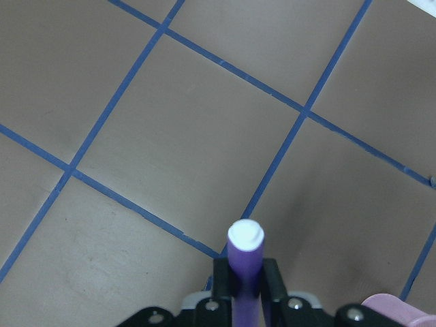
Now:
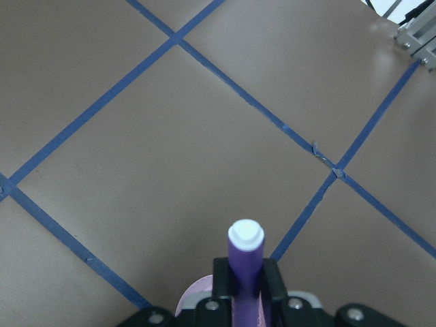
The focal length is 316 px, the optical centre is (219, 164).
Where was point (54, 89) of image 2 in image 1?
[229, 179]
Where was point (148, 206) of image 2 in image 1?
[318, 254]
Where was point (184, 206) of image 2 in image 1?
[343, 249]
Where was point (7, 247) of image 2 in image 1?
hidden
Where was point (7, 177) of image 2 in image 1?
[220, 252]
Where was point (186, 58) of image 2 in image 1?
[317, 128]
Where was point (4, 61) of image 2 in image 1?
[189, 165]
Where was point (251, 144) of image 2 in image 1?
[382, 189]
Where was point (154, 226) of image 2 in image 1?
[326, 267]
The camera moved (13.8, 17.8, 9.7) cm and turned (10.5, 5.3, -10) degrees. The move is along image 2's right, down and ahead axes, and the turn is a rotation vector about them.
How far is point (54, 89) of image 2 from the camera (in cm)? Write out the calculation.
In image 1: (229, 179)
Lens distortion: small
Without the rotation = (229, 179) rotated by (-10.5, -5.3, 10) degrees = (192, 237)
Shift in y = 237 - 89 = 148 px
Pixels from centre = 237 - 164 = 73 px
Depth = (focal length * move down - pixels from centre * move ahead) / shift = (316 * 17.8 - 73 * 9.7) / 148 = (5624.8 - 708.1) / 148 = 4916.7 / 148 = 33.2 cm
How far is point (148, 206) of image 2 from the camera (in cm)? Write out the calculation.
In image 1: (318, 254)
Lens distortion: small
Without the rotation = (318, 254) rotated by (-10.5, -5.3, 10) degrees = (270, 332)
Shift in y = 332 - 206 = 126 px
Pixels from centre = 332 - 164 = 168 px
Depth = (focal length * move down - pixels from centre * move ahead) / shift = (316 * 17.8 - 168 * 9.7) / 126 = (5624.8 - 1629.6) / 126 = 3995.2 / 126 = 31.7 cm
